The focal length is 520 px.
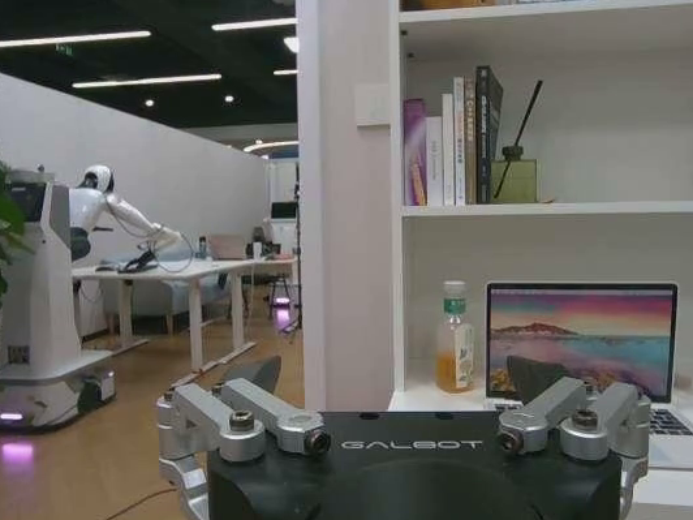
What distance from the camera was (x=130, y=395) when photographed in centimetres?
323.0

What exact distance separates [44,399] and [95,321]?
2.404 metres

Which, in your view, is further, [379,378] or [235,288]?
[235,288]

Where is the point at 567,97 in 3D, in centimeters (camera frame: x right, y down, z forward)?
(47.4, -35.0, 106.8)

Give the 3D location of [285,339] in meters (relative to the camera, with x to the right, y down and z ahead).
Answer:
(-0.543, 0.719, 4.694)

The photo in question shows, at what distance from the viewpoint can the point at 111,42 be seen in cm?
656.5

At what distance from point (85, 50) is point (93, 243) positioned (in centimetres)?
353.9

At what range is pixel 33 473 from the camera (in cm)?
226.8

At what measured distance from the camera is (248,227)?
685.7 cm

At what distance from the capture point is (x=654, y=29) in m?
0.909

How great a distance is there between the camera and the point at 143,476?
221.2cm

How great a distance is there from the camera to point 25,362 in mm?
2708

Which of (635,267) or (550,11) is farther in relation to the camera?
(635,267)

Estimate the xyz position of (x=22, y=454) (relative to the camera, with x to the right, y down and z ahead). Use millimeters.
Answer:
(-1502, 902, 2454)

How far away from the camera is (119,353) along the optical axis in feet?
13.788

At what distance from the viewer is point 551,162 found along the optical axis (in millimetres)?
1087

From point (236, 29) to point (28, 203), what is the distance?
172.08 inches

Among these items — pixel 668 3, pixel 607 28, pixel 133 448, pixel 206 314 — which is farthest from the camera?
pixel 206 314

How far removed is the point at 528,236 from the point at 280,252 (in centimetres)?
464.7

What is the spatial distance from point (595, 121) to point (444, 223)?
1.267 ft

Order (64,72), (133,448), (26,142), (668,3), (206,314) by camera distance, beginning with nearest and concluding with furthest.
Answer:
(668,3)
(133,448)
(26,142)
(206,314)
(64,72)

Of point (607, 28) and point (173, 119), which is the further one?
point (173, 119)

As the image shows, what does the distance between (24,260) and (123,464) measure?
114.8 cm
